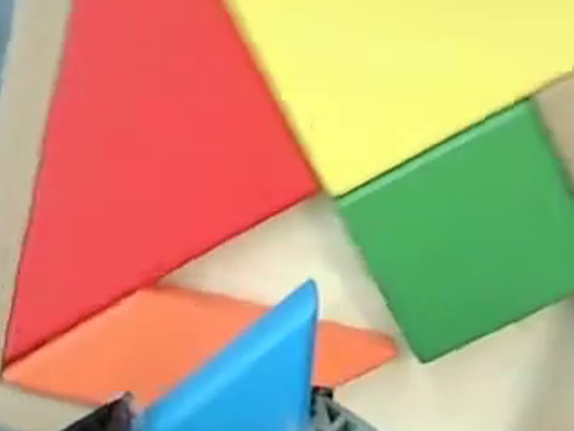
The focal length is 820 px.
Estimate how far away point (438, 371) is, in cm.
15.3
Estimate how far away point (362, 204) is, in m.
0.137
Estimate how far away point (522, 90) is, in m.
0.128
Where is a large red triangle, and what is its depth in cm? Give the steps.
Position in the image: (168, 148)
Endpoints: (55, 96), (294, 143)
Span in pixels = √((294 − 55)² + (143 − 96)²) = 244 px
Physical span ≈ 4.1 cm
Depth = focal length × physical span ÷ span in pixels = 820 × 4.1 ÷ 244 = 13.8 cm
